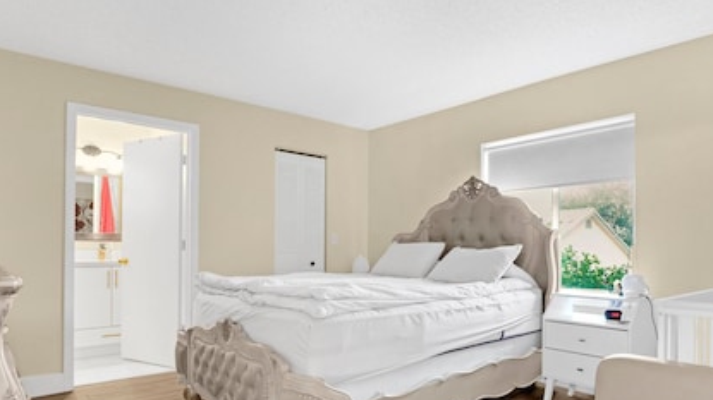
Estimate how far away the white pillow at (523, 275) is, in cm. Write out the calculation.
Opposite edges: (503, 276), (538, 285)
Real size ≈ 28.9 cm
Apparent size = √((538 − 503)² + (285 − 276)²) = 36 px
Focal length ≈ 480 px
Distance = focal length × real size / apparent size = 480 × 28.9 / 36 = 385.3 cm
